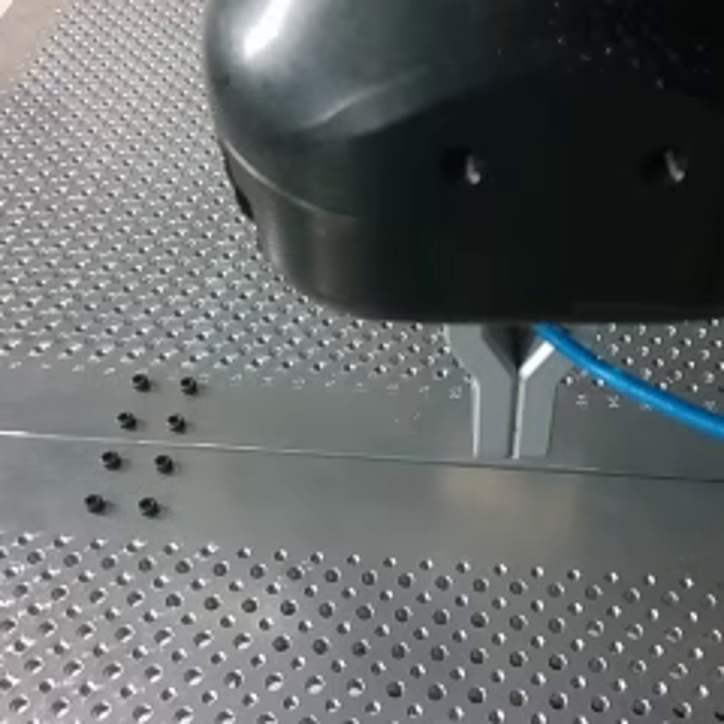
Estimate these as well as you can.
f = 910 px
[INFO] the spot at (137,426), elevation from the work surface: 0 mm.
